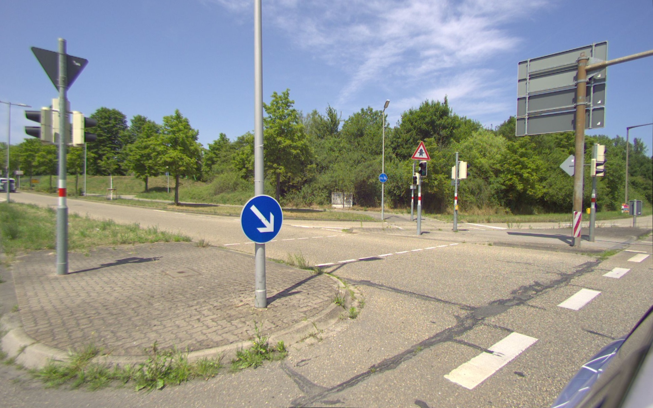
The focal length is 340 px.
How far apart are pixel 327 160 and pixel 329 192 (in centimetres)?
486

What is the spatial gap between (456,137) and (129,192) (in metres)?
44.3

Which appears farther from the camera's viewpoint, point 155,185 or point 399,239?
point 155,185

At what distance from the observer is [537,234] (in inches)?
553

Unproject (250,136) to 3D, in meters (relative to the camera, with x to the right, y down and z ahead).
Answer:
(-5.10, -4.36, 24.13)

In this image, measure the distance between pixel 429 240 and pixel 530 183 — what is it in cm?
2488

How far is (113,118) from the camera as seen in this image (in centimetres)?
6558

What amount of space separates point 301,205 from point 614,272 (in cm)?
2661

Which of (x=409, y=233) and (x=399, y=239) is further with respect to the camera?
(x=409, y=233)

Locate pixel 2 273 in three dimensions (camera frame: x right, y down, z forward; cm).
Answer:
(-603, 133, 638)

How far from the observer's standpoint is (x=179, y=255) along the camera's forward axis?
8.47 m

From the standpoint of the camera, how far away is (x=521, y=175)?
3156 cm

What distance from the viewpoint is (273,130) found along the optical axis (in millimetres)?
24800

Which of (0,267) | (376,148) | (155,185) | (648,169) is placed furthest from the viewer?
(648,169)

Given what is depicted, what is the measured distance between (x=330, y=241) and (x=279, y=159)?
1569cm

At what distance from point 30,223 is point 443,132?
3525cm

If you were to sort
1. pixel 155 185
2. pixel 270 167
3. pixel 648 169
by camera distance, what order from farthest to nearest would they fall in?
pixel 648 169
pixel 155 185
pixel 270 167

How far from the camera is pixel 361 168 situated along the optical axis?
30.3 m

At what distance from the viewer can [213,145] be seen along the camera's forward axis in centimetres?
5727

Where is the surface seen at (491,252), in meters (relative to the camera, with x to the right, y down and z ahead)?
(4.74, 1.40, 9.46)

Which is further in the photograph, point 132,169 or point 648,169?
point 648,169

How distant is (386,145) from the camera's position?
36.6 meters

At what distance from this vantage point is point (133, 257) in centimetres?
801
